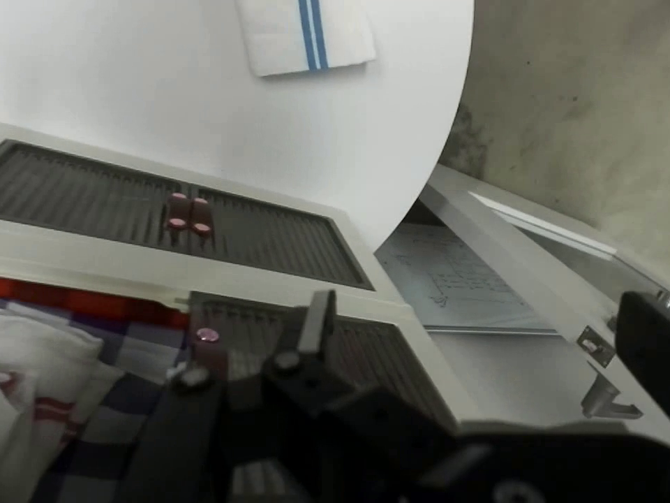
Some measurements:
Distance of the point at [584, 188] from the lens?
around 180.3 centimeters
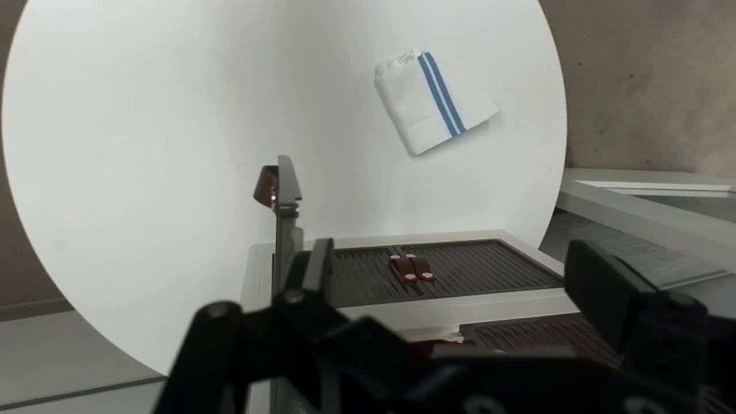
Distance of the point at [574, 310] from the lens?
around 48.7 centimeters
